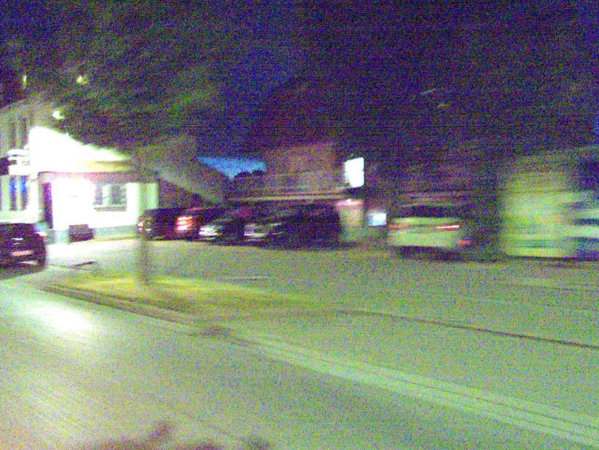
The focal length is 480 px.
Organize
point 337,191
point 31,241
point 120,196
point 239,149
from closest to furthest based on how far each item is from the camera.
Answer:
1. point 31,241
2. point 337,191
3. point 120,196
4. point 239,149

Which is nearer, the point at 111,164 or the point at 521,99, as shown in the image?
the point at 521,99

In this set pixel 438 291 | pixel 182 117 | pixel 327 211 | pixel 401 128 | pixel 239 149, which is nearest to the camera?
pixel 438 291

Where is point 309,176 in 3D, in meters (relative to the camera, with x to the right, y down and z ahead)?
(0.59, -2.70, 27.77)

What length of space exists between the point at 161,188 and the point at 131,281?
810 inches

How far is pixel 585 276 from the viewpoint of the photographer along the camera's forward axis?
27.2 ft

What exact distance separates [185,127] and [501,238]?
23.5ft

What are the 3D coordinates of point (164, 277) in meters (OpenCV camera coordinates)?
(-2.88, 1.09, 10.49)

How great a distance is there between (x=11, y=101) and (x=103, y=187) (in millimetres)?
6862

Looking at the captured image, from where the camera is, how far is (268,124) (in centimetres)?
3088

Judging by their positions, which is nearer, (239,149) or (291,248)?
(291,248)

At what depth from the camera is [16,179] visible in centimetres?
2674

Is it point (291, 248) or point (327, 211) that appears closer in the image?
point (291, 248)

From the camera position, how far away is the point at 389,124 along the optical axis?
15.4 metres

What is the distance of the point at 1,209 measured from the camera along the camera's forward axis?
28.7m

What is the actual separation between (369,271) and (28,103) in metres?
22.3

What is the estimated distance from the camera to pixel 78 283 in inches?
407

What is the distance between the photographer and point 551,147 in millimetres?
11042

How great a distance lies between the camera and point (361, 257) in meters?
13.0

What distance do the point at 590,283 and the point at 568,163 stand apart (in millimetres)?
2961

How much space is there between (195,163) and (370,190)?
40.9 feet

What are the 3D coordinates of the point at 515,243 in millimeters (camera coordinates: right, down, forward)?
(4742, 398, 10465)

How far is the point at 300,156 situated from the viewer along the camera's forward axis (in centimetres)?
2847
